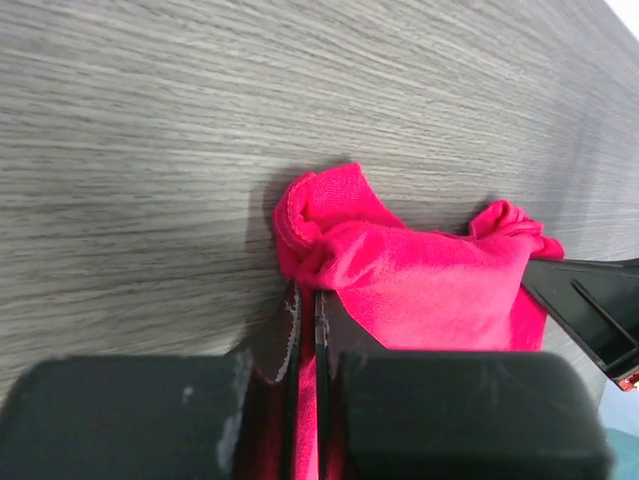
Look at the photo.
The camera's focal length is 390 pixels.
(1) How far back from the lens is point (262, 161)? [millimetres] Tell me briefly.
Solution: The camera sees point (262, 161) at a depth of 133 mm.
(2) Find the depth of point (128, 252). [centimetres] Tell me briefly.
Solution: The range from the camera to point (128, 252) is 11.2 cm.
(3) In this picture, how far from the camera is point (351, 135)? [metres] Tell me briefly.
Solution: In camera coordinates, point (351, 135) has a depth of 0.156 m.
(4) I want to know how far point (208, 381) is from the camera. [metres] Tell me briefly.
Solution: From where the picture was taken, point (208, 381) is about 0.032 m away.
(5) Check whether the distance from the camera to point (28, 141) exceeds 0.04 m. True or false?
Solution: true
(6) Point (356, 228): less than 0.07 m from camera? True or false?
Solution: false
